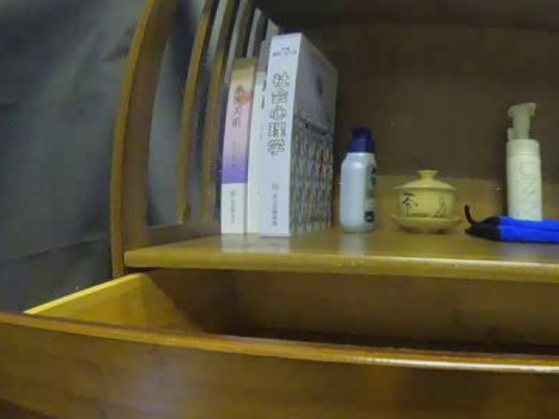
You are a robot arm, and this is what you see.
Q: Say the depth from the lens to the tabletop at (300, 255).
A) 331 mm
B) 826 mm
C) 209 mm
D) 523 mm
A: A
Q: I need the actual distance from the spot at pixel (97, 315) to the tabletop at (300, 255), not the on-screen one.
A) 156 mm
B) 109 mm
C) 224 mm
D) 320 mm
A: A
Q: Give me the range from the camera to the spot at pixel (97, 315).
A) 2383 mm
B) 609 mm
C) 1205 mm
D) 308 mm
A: D
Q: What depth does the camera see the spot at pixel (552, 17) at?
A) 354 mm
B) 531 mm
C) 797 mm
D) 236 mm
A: B
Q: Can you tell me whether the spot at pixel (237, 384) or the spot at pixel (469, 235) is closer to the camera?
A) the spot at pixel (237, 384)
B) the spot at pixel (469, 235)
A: A
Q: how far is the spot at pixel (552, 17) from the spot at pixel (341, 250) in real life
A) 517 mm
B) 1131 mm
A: A
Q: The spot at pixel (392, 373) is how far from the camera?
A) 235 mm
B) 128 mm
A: B
